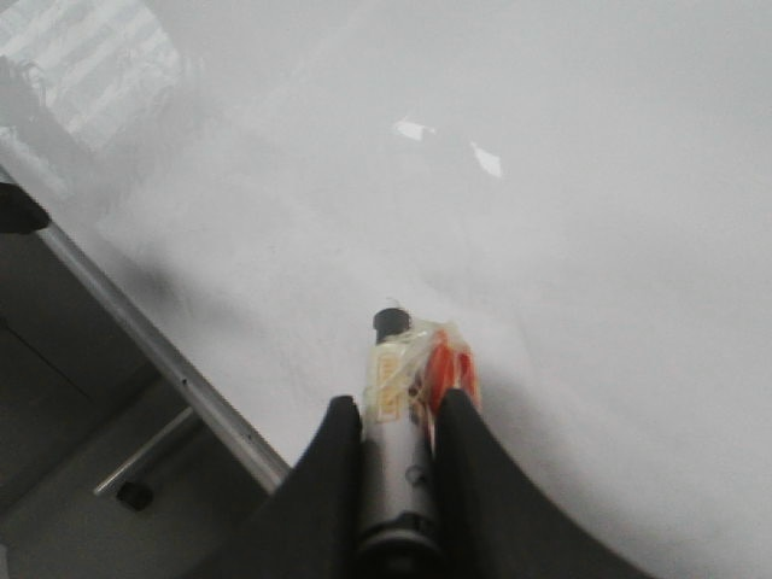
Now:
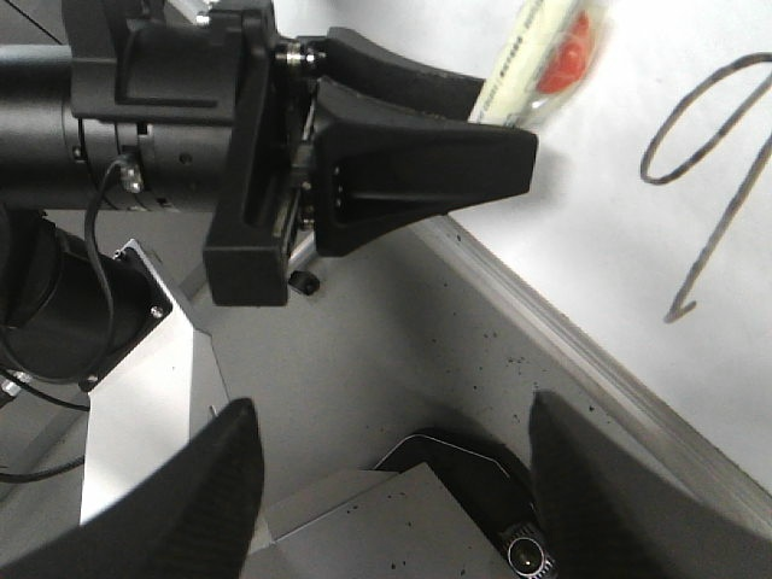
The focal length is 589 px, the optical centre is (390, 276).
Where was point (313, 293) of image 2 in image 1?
[143, 509]
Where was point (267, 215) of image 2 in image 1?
moved
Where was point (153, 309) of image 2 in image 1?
out of view
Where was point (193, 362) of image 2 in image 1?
out of view
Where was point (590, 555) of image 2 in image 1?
on the gripper
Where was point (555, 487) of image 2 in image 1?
on the gripper
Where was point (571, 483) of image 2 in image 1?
on the gripper
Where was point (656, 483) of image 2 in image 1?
on the gripper
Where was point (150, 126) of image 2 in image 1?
moved
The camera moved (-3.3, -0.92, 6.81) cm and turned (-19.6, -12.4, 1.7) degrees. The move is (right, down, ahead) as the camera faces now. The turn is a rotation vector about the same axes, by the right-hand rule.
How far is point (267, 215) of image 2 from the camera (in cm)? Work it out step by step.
In image 1: it moved, so can't triangulate
Depth: about 16.0 cm
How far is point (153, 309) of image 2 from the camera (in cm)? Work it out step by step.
In image 1: out of view, so can't triangulate
Depth: about 45.0 cm
